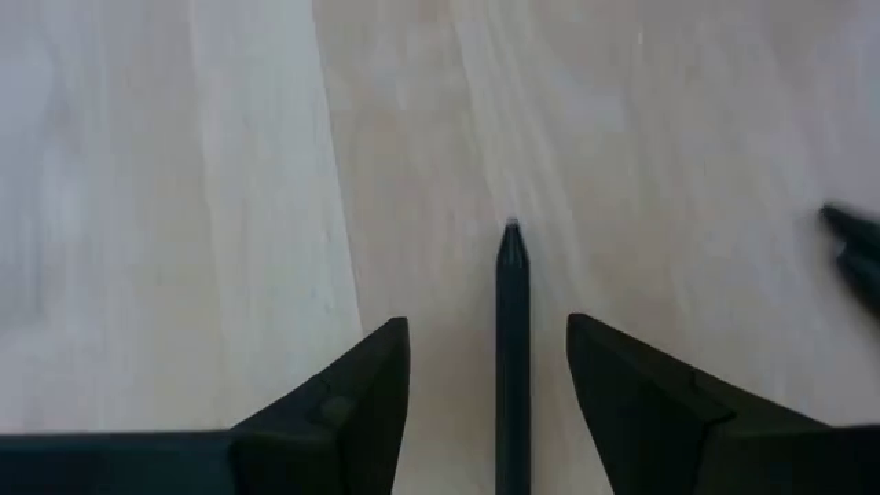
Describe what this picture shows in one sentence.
A slim, dark, pointed stick like a pen or pencil lies between two black gripper fingers on a pale wood-grain surface, with blurry dark objects at the right edge.

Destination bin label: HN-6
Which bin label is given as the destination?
The destination bin label is HN-6.

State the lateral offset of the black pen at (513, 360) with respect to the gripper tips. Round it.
I'd say 1 cm right.

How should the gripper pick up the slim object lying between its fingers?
Close the fingers gently on the sides of its shaft, keeping clear of the pointed tip.

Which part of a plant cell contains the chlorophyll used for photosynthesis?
Chlorophyll is found in the chloroplasts.

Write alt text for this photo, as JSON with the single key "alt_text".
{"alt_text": "Black gripper fingers on either side of a dark, pointed, pen-like stick on a pale wood-grain surface"}

